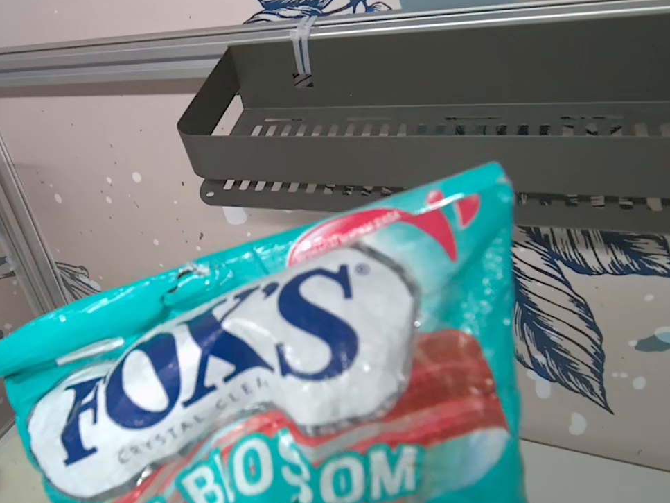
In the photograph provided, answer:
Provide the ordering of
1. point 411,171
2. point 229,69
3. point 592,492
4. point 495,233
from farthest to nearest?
point 592,492, point 229,69, point 411,171, point 495,233

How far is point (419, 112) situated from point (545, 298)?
235 millimetres

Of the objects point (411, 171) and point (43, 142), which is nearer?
point (411, 171)

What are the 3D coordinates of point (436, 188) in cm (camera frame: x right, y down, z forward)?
(1.8, -1.0, 9.1)

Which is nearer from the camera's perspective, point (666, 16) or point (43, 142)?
point (666, 16)

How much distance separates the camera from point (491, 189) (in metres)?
0.09

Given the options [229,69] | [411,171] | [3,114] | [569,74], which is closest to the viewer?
[411,171]

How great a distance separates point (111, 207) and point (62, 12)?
0.22 meters

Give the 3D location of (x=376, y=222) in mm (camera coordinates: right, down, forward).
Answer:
(7, -5, 89)

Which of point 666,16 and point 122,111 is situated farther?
point 122,111

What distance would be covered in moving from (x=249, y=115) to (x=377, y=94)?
0.12m

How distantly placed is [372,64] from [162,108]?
0.25m

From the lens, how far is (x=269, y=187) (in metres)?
0.36

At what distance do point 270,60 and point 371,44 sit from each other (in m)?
0.09

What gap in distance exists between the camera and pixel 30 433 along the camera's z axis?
9.0 cm

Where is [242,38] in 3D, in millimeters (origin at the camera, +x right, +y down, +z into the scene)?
(-82, -169, 408)

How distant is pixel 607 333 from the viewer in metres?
0.51

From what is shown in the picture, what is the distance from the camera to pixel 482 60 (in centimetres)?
37.6

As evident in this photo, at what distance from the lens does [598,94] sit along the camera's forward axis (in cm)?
37.5

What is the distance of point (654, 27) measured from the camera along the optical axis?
0.34 metres

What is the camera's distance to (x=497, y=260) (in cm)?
8.7

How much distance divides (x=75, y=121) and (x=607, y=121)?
543 millimetres

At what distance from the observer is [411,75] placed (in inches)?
15.45
